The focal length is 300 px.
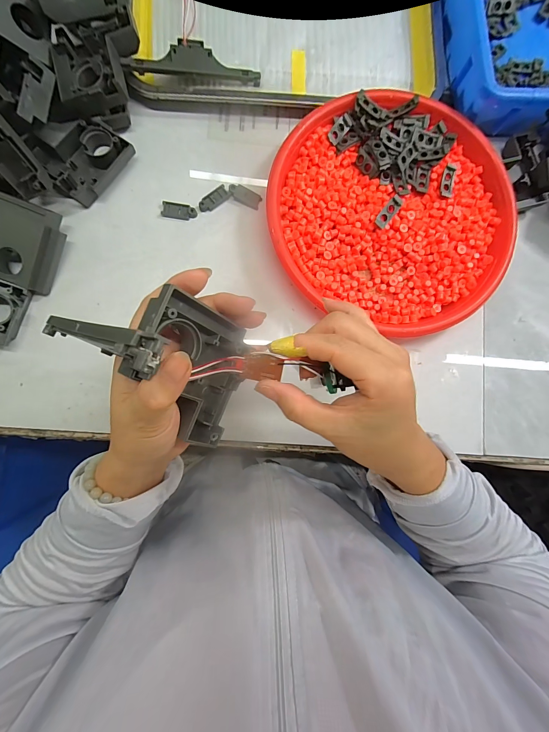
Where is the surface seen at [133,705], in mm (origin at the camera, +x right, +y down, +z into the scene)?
(-67, 162, 144)

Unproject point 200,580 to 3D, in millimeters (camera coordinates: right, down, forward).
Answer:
(-49, 141, 199)

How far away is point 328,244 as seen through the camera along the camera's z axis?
31.0cm

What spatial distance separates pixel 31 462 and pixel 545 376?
697mm

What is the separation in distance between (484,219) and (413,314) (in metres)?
0.132

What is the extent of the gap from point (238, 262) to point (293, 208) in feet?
0.253

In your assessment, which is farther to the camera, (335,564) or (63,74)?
(63,74)

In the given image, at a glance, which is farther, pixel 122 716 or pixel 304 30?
pixel 304 30

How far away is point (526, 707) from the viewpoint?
0.494 ft

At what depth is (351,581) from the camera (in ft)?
0.653

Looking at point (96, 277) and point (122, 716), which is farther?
point (96, 277)

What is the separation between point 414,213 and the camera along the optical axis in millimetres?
318

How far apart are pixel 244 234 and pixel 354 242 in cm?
11.6

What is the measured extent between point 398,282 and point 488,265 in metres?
0.096

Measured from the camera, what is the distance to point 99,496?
0.694 feet

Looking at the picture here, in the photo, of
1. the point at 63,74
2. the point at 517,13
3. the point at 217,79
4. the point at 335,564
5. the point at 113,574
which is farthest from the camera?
the point at 517,13

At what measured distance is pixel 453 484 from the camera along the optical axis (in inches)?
8.65

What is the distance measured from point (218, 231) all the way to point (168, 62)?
175mm

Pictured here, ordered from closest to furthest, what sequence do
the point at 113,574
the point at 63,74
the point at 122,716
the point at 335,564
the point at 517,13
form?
the point at 122,716 < the point at 335,564 < the point at 113,574 < the point at 63,74 < the point at 517,13

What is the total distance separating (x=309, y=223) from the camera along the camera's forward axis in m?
0.304

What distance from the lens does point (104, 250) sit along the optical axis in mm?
304

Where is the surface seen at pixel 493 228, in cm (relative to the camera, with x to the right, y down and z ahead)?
(23.6, -14.8, 32.4)

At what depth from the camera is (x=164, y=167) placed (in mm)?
318
